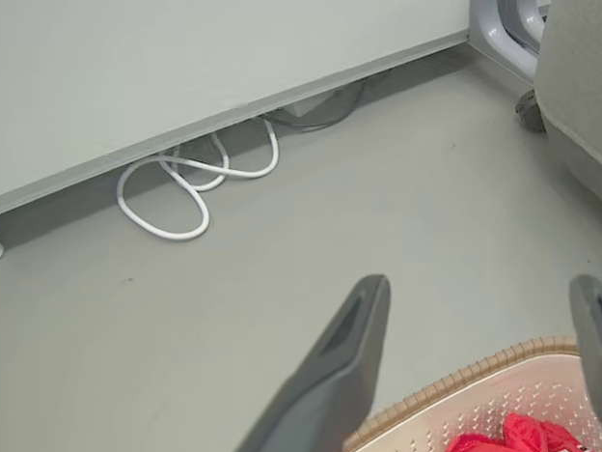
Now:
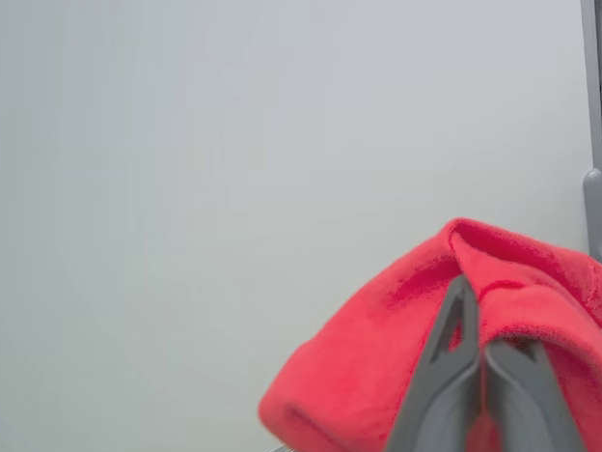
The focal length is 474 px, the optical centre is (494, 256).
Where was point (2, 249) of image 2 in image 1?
out of view
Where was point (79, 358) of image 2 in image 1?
out of view
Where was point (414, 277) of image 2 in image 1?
moved
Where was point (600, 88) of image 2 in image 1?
out of view
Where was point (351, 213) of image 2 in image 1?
out of view
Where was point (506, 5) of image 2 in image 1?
out of view
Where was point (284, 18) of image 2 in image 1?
out of view
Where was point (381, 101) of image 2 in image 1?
out of view
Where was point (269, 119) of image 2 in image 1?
out of view
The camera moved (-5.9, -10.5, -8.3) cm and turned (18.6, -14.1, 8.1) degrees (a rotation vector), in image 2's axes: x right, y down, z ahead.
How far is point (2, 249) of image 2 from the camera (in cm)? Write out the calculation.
Same point in image 1: out of view, so can't triangulate
Depth ≈ 40.1 cm
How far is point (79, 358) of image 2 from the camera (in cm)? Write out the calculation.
Same point in image 1: out of view, so can't triangulate
Depth ≈ 46.8 cm
